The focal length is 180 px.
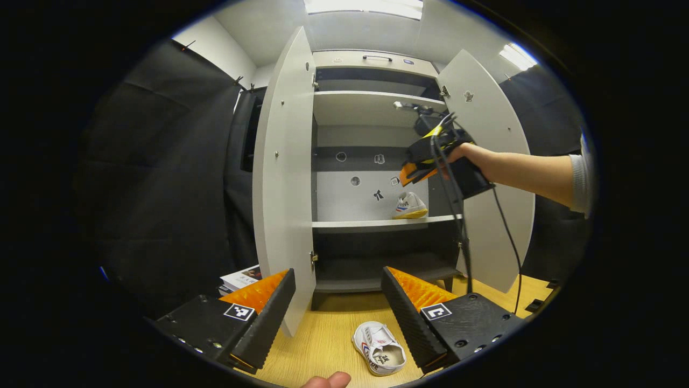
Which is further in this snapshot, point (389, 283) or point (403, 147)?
point (403, 147)

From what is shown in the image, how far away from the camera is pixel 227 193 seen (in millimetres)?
775

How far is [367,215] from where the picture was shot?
0.684 m

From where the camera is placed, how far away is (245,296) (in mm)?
86

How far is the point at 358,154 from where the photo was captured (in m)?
0.668

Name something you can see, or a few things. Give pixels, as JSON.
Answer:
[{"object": "light wooden table", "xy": [328, 345]}]

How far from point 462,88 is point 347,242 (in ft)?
2.511

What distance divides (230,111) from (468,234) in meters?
1.329

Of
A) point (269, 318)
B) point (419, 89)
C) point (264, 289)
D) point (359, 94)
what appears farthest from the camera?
point (419, 89)

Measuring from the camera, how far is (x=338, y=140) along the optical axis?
0.665 meters

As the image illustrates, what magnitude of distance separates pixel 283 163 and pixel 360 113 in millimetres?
467

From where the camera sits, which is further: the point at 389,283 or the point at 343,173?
the point at 343,173

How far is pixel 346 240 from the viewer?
0.665 meters

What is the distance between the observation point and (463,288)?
42.1cm

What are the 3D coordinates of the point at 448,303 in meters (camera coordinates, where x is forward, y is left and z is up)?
(0.067, -0.062, -0.072)

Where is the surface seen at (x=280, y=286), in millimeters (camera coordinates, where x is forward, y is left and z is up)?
(111, 50, -81)

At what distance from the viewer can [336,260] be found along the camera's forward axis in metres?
0.603

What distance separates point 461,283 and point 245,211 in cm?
104.9
